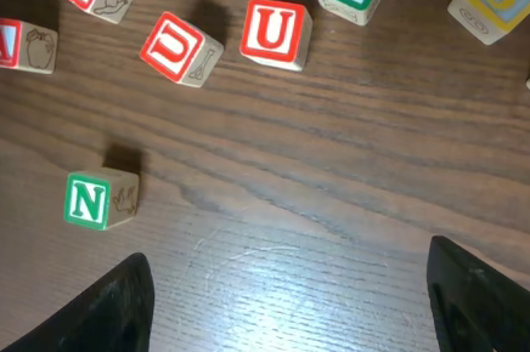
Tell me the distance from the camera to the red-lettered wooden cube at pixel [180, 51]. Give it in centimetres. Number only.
21.5
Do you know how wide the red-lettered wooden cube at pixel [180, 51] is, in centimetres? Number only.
3.8
